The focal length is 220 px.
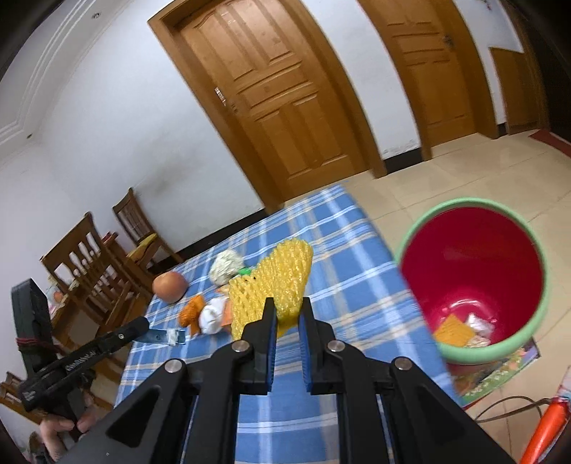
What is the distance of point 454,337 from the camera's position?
297 mm

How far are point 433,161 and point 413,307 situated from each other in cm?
168.2

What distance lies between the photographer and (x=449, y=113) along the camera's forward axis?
1.35 m

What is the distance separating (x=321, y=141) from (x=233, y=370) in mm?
1784

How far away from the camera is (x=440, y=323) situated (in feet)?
1.15

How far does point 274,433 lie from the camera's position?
0.14 meters

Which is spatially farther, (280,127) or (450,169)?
(280,127)

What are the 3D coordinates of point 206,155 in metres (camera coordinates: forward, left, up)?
(1.505, 0.582, 0.575)

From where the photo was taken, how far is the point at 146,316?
0.45 m

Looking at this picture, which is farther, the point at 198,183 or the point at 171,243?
the point at 171,243

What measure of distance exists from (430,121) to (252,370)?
2105 mm

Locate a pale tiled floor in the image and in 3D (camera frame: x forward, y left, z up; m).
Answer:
(446,171), at (1.212, -1.124, 0.448)

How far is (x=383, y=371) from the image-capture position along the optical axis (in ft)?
0.20

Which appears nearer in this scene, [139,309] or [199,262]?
[199,262]

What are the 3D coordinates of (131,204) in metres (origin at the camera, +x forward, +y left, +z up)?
(1.627, 1.378, 0.275)

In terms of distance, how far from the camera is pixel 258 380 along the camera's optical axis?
6.1 centimetres

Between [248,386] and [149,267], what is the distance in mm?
2443

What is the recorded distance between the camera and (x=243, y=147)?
1551mm
